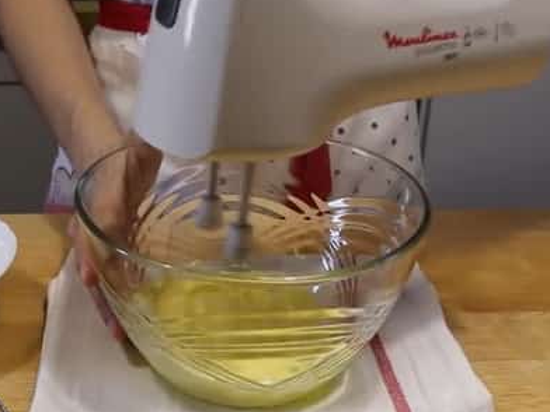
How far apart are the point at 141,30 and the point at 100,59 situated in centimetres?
6

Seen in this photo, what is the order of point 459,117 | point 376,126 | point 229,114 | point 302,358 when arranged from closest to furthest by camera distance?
point 229,114 < point 302,358 < point 376,126 < point 459,117

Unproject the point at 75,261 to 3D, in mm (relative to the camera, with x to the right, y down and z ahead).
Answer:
(-170, 47, 741)

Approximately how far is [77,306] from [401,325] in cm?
26

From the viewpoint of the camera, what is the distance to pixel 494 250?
841 mm

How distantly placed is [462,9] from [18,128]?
1.21m

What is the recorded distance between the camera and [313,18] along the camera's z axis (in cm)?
47

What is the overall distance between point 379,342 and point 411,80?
0.24 meters

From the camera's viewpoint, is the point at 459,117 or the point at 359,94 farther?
the point at 459,117

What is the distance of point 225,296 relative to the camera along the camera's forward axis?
0.60 meters

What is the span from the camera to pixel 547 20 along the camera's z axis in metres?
0.54

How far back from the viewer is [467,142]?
59.9 inches

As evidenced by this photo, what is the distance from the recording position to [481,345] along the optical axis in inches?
27.7

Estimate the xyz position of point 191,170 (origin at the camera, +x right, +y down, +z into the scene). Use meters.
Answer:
(-0.07, -0.03, 0.71)

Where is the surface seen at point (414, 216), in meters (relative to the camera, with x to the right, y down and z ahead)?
(0.10, 0.01, 0.67)

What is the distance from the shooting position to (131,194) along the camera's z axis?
0.67 metres

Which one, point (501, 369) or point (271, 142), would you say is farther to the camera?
point (501, 369)

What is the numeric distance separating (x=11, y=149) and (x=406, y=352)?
1.11m

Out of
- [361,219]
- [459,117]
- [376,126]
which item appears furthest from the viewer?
[459,117]

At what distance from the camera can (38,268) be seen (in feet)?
2.51

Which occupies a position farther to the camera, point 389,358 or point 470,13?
point 389,358

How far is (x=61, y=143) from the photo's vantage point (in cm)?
87

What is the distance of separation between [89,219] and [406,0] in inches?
9.8
